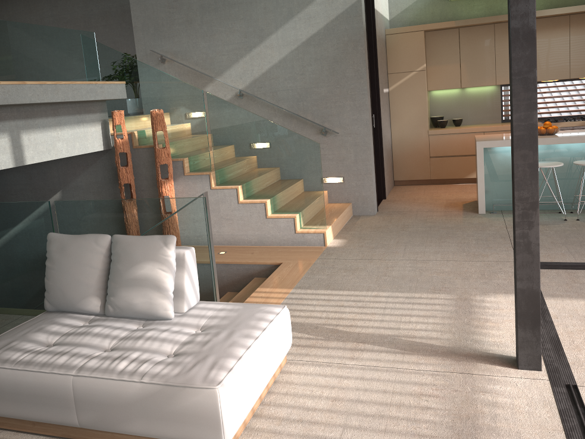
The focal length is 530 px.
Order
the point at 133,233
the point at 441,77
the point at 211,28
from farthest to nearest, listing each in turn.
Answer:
the point at 441,77, the point at 211,28, the point at 133,233

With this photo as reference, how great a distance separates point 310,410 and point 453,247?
2990 millimetres

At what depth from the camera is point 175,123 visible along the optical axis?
6024mm

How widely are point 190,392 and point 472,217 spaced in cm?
486

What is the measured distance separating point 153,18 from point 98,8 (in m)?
3.99

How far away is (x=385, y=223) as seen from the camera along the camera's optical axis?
6497mm

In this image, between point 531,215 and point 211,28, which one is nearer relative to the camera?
point 531,215

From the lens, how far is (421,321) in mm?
3756

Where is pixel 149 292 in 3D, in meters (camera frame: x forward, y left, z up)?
(3.14, 0.85, -0.43)

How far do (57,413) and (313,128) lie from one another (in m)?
4.94

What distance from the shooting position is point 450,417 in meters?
2.69

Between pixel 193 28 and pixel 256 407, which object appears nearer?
pixel 256 407

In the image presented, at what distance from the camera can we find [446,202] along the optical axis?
7289mm

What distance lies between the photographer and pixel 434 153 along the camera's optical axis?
850 cm

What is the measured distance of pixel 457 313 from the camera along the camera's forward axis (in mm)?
3836

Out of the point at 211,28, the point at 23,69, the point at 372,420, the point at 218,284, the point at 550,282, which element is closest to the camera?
the point at 372,420

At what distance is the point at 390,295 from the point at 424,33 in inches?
211

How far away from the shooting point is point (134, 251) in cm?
321

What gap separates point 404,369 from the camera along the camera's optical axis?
3164 mm

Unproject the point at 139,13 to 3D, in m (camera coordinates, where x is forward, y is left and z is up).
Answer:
(7.26, 2.18, 2.91)

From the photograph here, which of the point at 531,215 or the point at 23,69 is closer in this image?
the point at 531,215

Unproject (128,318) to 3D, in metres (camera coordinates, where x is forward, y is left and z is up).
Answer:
(3.25, 0.99, -0.60)

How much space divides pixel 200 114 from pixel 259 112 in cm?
135
